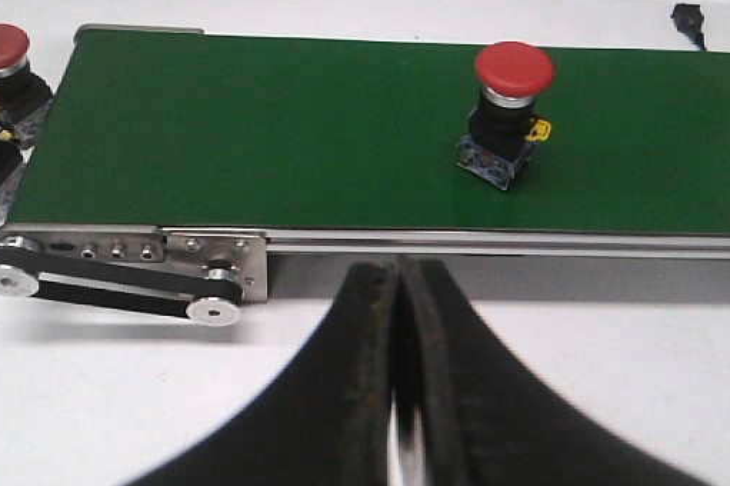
Operator: Is the red button located at 516,70's pixel column index in the image higher than the green conveyor belt located at 173,127's?
Robot: yes
Operator: Which of the two gets the smaller horizontal pixel coordinate, the green conveyor belt located at 173,127 or the red button located at 516,70?
Robot: the green conveyor belt
